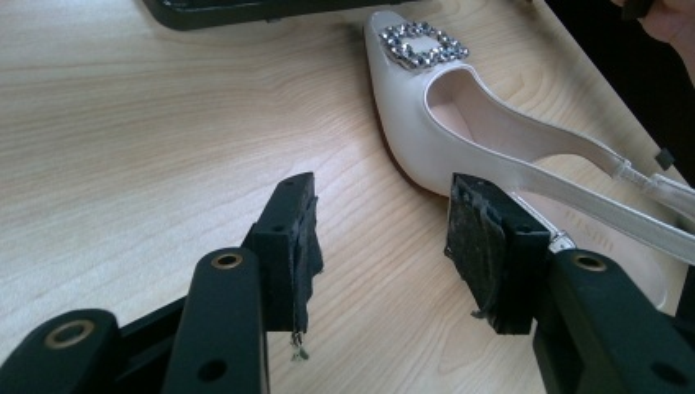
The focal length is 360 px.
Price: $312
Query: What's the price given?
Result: $312
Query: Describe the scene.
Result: A pale slingback shoe with a sparkling buckle on its pointed toe lies on a light wood-grain surface. Two black gripper jaws with worn pads reach in from the bottom of the view. Part of a black object shows at the top edge, and part of a hand is at the top right.
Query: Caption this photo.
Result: A black gripper reaches toward a pale slingback shoe on a wood-grain table.
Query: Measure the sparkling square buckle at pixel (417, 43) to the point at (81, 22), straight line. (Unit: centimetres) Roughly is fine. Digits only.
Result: 18
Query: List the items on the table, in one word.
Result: Shoe
